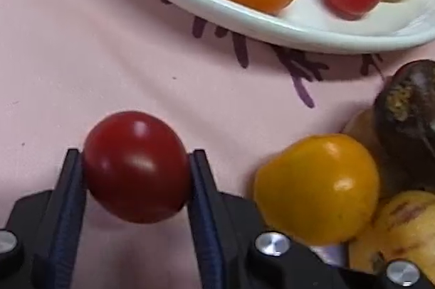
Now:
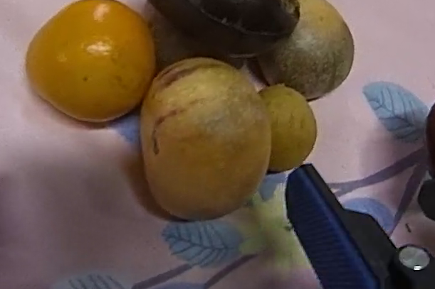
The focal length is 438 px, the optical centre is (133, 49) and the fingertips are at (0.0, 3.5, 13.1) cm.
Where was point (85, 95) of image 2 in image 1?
[336, 230]
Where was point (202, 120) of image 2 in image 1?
out of view
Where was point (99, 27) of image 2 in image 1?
[340, 166]
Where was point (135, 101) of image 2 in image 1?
[361, 230]
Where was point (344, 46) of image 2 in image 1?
out of view
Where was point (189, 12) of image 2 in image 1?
[425, 159]
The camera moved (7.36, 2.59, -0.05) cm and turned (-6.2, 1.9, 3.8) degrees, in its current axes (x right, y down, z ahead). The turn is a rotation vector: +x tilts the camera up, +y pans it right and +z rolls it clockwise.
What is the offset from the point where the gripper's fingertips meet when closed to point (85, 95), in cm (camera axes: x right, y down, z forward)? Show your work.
In image 1: (336, 230)
Lens distortion: too large to triangulate
Depth by eye: about 12.5 cm
Right of the camera = (x - centre x) * depth / focal length = (85 - 133) * 12.5 / 438 = -1.4 cm
Down from the camera = (y - centre y) * depth / focal length = (95 - 49) * 12.5 / 438 = 1.3 cm
From the fingertips = (right, down, depth) - fingertips = (-1.4, 1.3, 12.5) - (0.0, 3.5, 13.1) = (-1.4, -2.2, -0.6) cm
If I closed now, would that point be between the fingertips? no
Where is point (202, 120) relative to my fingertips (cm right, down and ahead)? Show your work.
In image 1: out of view, so can't triangulate
Depth by eye: about 10.6 cm
Right of the camera = (x - centre x) * depth / focal length = (202 - 133) * 10.6 / 438 = 1.7 cm
Down from the camera = (y - centre y) * depth / focal length = (120 - 49) * 10.6 / 438 = 1.7 cm
From the fingertips = (right, down, depth) - fingertips = (1.7, 1.7, 10.6) - (0.0, 3.5, 13.1) = (1.7, -1.8, -2.5) cm
If I closed now, would that point be between the fingertips? no
